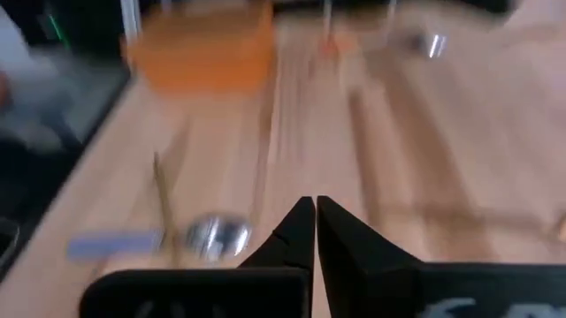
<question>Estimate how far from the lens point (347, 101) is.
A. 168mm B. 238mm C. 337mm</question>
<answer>C.</answer>
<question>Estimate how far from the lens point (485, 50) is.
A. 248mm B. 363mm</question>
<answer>B.</answer>
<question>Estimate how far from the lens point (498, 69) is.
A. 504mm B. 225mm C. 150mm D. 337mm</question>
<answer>D.</answer>
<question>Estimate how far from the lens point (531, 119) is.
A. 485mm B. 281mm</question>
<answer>B.</answer>
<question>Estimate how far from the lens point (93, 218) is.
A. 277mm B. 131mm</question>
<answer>A.</answer>
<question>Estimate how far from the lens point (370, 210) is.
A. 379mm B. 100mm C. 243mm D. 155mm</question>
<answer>C.</answer>
